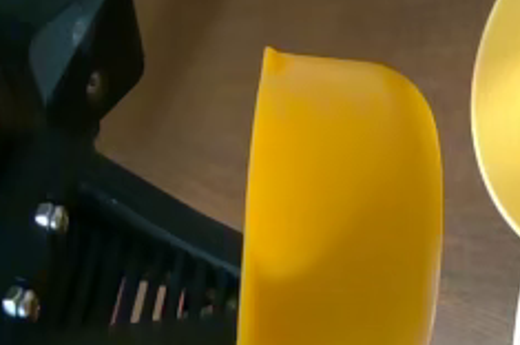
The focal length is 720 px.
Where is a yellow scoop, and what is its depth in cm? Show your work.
Position in the image: (339, 275)
Edge pixels: (244, 229), (438, 241)
Apparent span = √((438 − 244)² + (241 − 229)²) = 194 px
True span ≈ 3.3 cm
Distance = focal length × true span / apparent span = 720 × 3.3 / 194 = 12.2 cm
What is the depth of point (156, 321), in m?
0.143
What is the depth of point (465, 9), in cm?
37.5
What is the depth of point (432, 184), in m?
0.121
